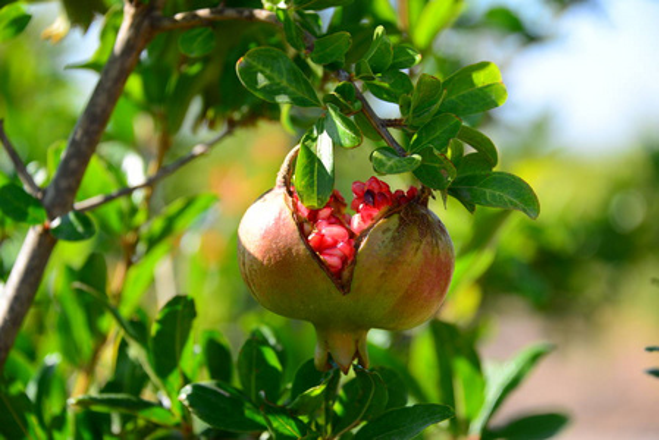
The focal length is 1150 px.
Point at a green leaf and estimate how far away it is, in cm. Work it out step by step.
Pixel: (126, 407)
Opposite edges: (69, 399), (176, 418)
Apparent span = sqrt((176 - 69)^2 + (418 - 399)^2) = 109 px
Real span ≈ 4.9 cm
Depth = focal length * real span / apparent span = 1150 * 4.9 / 109 = 51.7 cm
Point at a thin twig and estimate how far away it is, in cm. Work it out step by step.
Pixel: (153, 178)
Opposite edges: (79, 211), (232, 131)
Apparent span = sqrt((232 - 79)^2 + (211 - 131)^2) = 173 px
Real span ≈ 8.1 cm
Depth = focal length * real span / apparent span = 1150 * 8.1 / 173 = 53.8 cm
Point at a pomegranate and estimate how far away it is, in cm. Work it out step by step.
Pixel: (347, 263)
Opposite edges: (238, 245), (449, 277)
Apparent span = sqrt((449 - 238)^2 + (277 - 245)^2) = 213 px
Real span ≈ 7.9 cm
Depth = focal length * real span / apparent span = 1150 * 7.9 / 213 = 42.7 cm
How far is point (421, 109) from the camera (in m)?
0.45
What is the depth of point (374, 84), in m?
0.45
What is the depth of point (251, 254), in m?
0.43
